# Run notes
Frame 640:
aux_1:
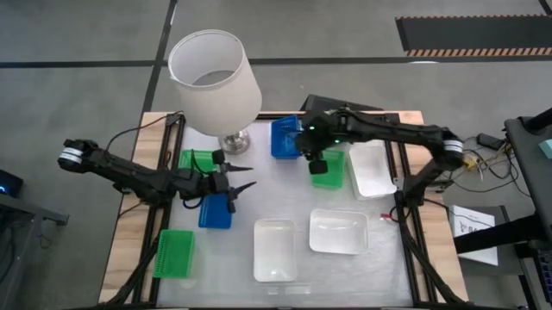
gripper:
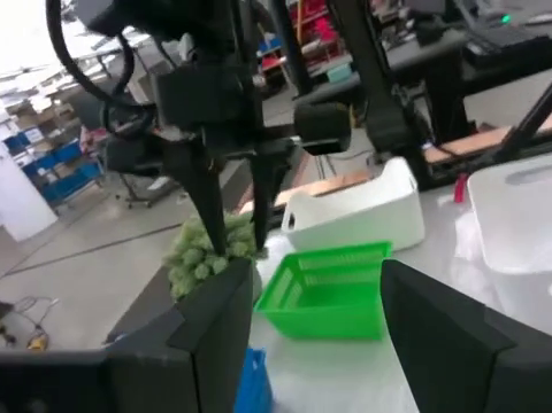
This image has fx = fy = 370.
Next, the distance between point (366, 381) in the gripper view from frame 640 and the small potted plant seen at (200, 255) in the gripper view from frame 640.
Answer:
25.6 centimetres
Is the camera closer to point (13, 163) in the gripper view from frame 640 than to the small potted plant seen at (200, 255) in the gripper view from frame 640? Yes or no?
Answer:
no
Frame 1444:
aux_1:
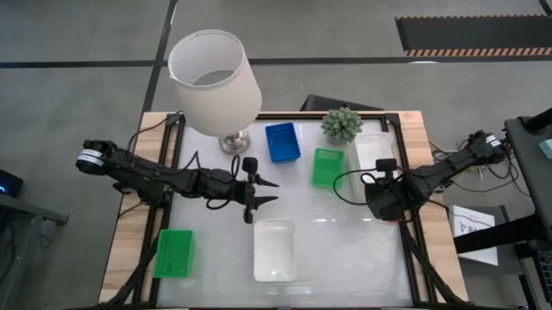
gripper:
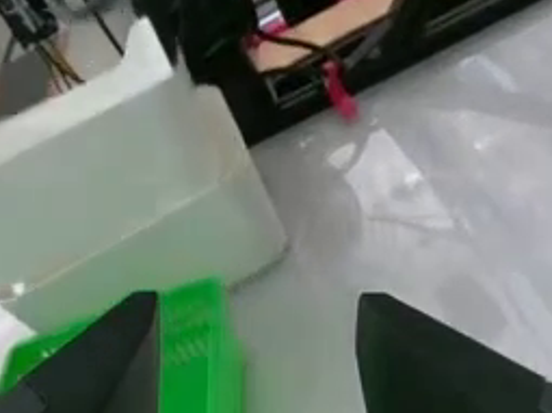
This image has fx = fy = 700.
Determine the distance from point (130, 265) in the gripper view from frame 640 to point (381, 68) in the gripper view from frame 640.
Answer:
300.1 centimetres
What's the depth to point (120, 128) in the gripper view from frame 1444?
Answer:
38.7 centimetres
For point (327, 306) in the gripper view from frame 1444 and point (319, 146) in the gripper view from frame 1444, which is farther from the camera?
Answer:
point (319, 146) in the gripper view from frame 1444
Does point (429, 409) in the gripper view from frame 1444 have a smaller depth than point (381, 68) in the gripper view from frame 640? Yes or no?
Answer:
yes
